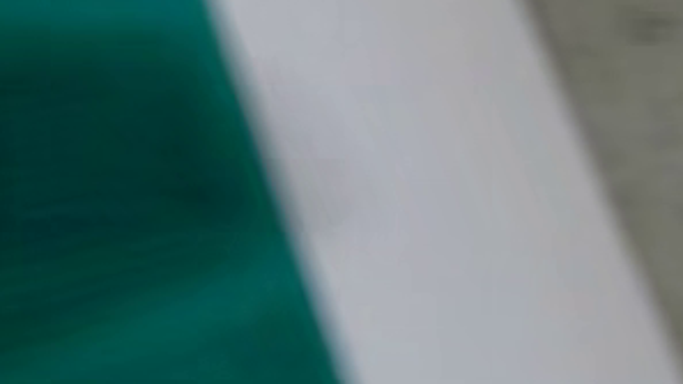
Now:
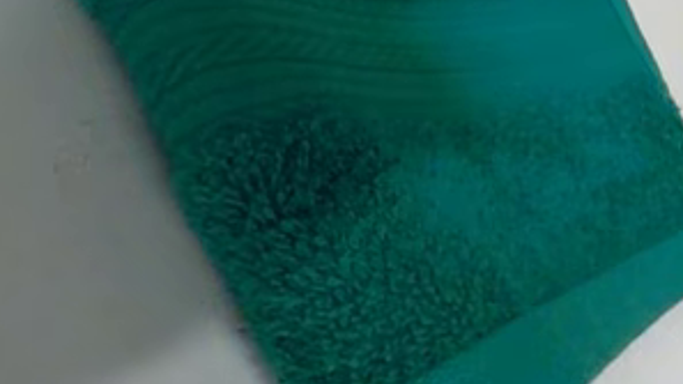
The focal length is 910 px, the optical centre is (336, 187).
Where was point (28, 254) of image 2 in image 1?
out of view
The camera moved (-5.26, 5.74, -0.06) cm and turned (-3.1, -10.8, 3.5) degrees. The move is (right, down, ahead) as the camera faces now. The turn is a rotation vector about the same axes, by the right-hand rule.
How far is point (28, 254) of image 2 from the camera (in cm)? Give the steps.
In image 1: out of view, so can't triangulate
Depth by eye ≈ 15.3 cm
